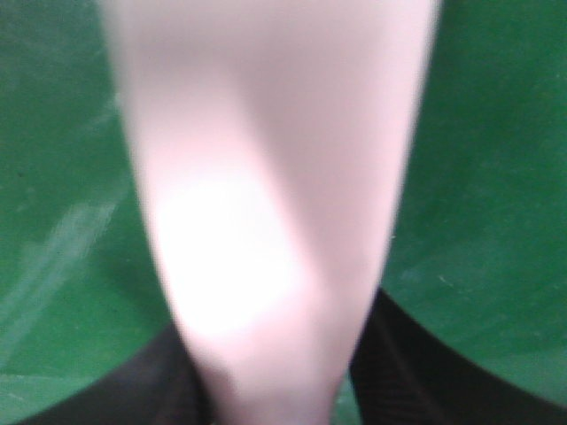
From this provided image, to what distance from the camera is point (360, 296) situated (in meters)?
0.105

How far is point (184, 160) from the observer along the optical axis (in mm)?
81

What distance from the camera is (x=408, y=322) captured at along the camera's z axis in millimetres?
90

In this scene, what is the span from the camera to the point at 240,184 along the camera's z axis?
7.8 centimetres

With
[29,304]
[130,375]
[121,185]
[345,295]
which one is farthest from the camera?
[29,304]

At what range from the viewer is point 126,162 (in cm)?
12.3

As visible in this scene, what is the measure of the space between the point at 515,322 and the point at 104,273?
142 mm

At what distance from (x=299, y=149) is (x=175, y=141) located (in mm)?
25

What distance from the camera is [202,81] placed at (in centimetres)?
7.6

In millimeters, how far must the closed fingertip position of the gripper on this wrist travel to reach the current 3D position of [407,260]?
46

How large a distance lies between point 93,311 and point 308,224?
106 millimetres

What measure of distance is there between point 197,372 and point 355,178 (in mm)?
49

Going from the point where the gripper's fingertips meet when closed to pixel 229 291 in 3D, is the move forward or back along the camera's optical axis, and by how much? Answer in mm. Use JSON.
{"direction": "back", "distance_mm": 19}

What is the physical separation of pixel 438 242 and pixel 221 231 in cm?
8.3

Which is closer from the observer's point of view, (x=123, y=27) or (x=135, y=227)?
(x=123, y=27)

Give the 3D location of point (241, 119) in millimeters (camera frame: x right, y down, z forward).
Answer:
(-8, -14, 76)

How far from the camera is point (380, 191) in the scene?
11.0 centimetres

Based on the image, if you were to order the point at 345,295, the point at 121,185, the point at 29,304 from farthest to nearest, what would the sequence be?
the point at 29,304, the point at 121,185, the point at 345,295

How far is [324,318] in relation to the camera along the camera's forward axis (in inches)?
3.37

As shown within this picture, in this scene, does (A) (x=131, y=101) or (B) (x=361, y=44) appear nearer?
(B) (x=361, y=44)

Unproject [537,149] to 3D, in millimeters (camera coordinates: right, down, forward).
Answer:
(69, -13, 121)

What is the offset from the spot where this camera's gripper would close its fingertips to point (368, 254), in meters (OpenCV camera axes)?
(0.020, -0.016, -0.014)

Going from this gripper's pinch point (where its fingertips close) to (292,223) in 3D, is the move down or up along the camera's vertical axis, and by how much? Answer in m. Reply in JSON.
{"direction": "up", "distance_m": 0.025}

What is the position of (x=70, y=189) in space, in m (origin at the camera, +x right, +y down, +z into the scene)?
(-0.062, -0.003, 0.128)

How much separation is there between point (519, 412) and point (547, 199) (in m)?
0.088

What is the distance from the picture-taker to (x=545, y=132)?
118 mm

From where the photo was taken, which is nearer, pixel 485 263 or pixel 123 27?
pixel 123 27
